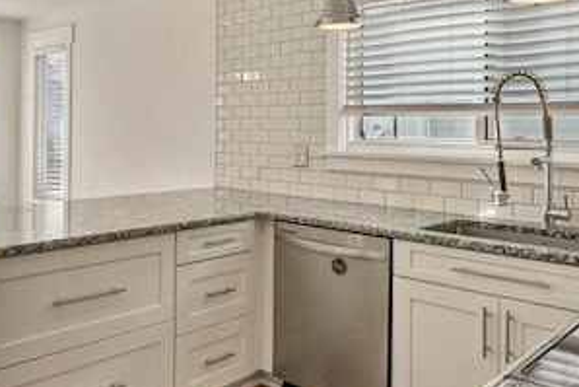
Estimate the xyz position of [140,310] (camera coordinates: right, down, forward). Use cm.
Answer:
(-62, 48, 253)

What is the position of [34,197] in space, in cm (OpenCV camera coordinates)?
(-253, 6, 579)

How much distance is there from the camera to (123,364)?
2.50 metres

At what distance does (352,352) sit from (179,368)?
0.76 meters

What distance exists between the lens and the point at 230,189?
4.01m

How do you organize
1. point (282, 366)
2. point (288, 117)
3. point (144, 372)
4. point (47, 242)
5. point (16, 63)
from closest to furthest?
point (47, 242)
point (144, 372)
point (282, 366)
point (288, 117)
point (16, 63)

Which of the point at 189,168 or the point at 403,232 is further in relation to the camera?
the point at 189,168

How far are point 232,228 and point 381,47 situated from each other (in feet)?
4.36

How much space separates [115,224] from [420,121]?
5.78 feet

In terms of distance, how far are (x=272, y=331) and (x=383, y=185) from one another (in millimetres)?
958

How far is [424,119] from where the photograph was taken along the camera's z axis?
3.41 m

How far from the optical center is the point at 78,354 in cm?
229

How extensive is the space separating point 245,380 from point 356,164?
4.14 feet

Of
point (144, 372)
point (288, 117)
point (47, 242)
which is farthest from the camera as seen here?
point (288, 117)

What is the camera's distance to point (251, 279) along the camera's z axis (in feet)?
10.3

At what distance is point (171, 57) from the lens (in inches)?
171

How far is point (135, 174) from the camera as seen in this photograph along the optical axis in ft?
15.3

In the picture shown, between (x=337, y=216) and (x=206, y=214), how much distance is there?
0.60 m

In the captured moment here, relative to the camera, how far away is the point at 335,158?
356 centimetres

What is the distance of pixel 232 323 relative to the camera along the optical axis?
10.0 feet

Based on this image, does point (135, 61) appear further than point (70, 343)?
Yes

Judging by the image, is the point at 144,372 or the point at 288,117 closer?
the point at 144,372

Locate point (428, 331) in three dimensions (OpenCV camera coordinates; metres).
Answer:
(0.52, 0.53, 2.71)
